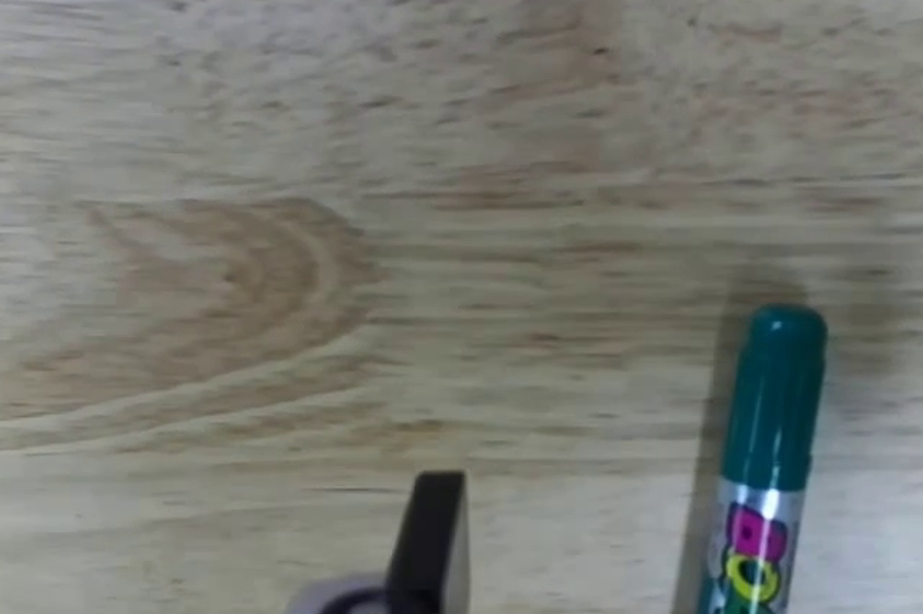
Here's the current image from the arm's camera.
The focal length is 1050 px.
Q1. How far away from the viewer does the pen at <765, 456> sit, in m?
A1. 0.197 metres

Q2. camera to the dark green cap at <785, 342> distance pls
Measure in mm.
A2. 195 millimetres

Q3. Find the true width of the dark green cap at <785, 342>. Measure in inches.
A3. 0.6 inches

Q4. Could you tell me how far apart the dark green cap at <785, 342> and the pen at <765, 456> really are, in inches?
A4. 0.9 inches

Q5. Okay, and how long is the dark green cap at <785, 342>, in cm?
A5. 3.4 centimetres

